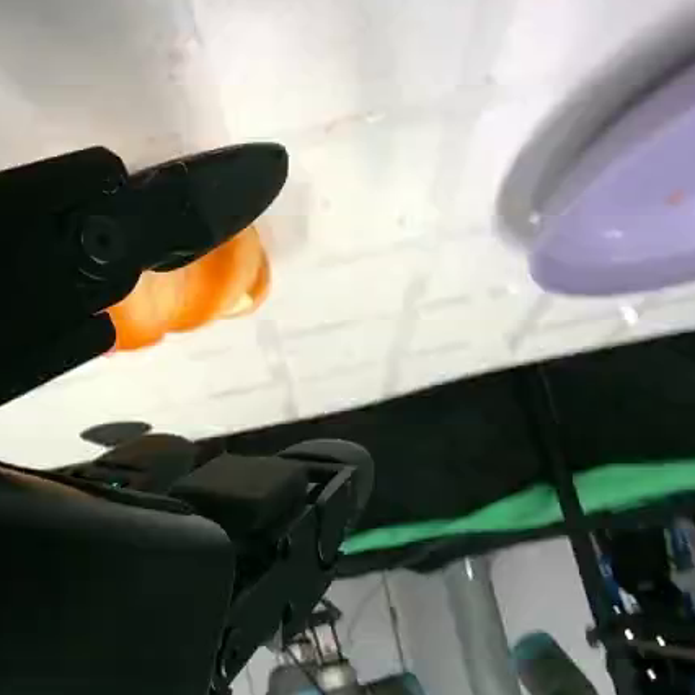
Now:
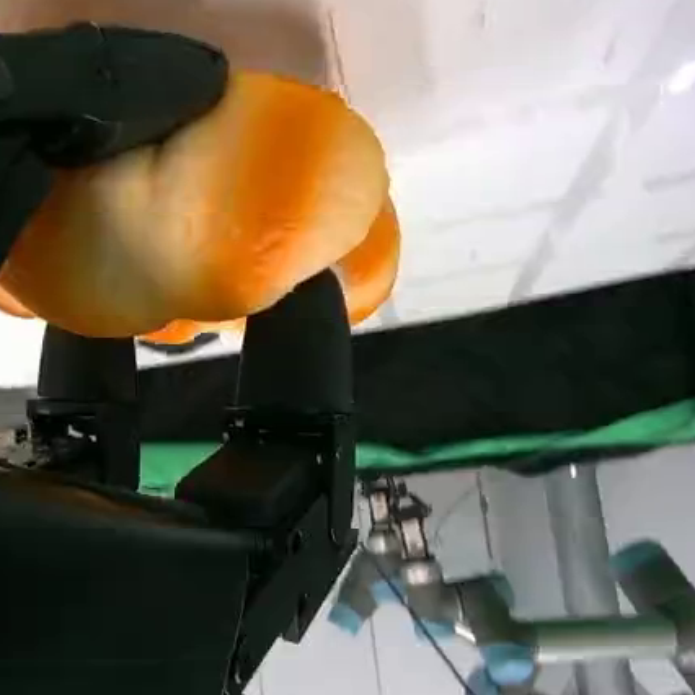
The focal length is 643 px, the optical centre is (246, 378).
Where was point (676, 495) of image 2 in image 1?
[559, 588]
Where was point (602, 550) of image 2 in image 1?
[503, 647]
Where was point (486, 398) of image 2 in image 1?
[379, 492]
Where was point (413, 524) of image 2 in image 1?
[326, 628]
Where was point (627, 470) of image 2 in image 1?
[516, 570]
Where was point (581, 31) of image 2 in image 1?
[382, 212]
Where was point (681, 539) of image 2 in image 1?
[566, 630]
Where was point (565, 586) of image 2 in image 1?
[471, 683]
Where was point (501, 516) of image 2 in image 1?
[409, 621]
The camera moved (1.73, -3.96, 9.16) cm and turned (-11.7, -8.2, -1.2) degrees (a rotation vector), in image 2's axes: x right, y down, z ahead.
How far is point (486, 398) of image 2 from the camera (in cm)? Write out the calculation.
In image 1: (379, 492)
Lens distortion: small
Corrected for the turn = (379, 492) rotated by (11.7, 8.2, 1.2) degrees = (475, 365)
Parallax in y = 365 − 398 = -33 px
Pixels from centre = 365 − 378 = -13 px
Depth = (focal length × move down − pixels from centre × move ahead) ÷ parallax = (643 × (-3.96) − (-13) × 9.16) ÷ (-33) = (-2546.28 − (-119.08)) ÷ (-33) = -2427.2 ÷ (-33) = 73.6 cm
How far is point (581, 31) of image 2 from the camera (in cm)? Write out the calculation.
In image 1: (382, 212)
Lens distortion: small
Corrected for the turn = (382, 212) rotated by (11.7, 8.2, 1.2) degrees = (503, 55)
Parallax in x = 503 − 581 = -78 px
Pixels from centre = 503 − 246 = 257 px
Depth = (focal length × move right − pixels from centre × move ahead) ÷ parallax = (643 × 1.73 − 257 × 9.16) ÷ (-78) = (1112.39 − 2354.12) ÷ (-78) = -1241.73 ÷ (-78) = 15.9 cm
